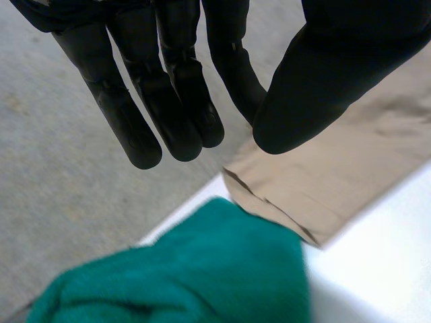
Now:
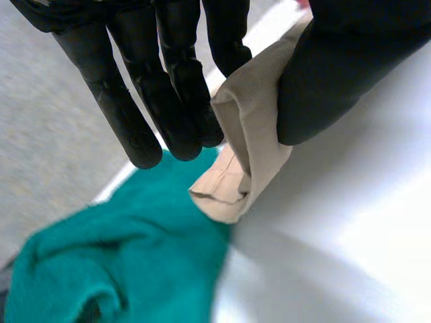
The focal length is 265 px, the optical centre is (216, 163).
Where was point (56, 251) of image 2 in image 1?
[79, 301]
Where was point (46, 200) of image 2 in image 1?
[97, 231]
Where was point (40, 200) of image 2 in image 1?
[91, 230]
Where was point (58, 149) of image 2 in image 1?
[119, 179]
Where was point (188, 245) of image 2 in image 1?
out of view
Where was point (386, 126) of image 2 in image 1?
out of view
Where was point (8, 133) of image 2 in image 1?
[77, 158]
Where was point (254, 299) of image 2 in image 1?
out of view
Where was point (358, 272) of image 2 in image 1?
out of view
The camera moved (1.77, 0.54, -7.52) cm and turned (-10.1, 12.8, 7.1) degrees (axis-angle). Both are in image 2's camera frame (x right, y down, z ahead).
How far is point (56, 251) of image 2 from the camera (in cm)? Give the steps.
In image 1: (79, 301)
Lens distortion: small
Corrected for the turn = (79, 301) rotated by (10.1, -12.8, -7.1) degrees = (27, 281)
Parallax in y = 281 − 251 = 30 px
Pixels from centre = 281 − 163 = 118 px
Depth = (focal length × move down − pixels from centre × move ahead) / parallax = (265 × 0.54 − 118 × (-7.52)) / 30 = (143.1 − (-887.36)) / 30 = 1030.46 / 30 = 34.3 cm
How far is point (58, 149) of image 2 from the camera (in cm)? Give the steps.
In image 1: (119, 179)
Lens distortion: small
Corrected for the turn = (119, 179) rotated by (10.1, -12.8, -7.1) degrees = (45, 148)
Parallax in x = 45 − 58 = -13 px
Pixels from centre = 45 − 216 = -171 px
Depth = (focal length × move right − pixels from centre × move ahead) / parallax = (265 × 1.77 − (-171) × (-7.52)) / (-13) = (469.05 − 1285.92) / (-13) = -816.87 / (-13) = 62.8 cm
